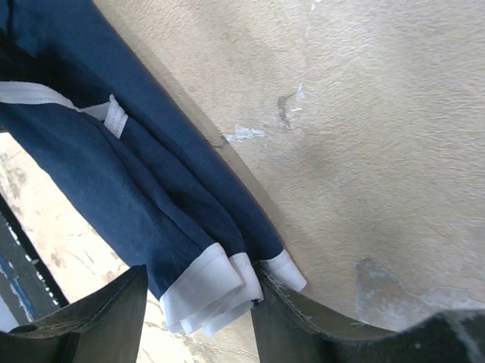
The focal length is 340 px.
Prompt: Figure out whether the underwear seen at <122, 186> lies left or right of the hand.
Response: Hmm, left.

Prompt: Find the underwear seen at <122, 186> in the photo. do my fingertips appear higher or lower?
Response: The fingertips are lower in the photo.

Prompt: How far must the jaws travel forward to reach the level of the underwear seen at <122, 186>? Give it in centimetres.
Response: Estimated 2.3 cm.

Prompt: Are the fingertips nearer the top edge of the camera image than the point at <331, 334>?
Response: Yes.

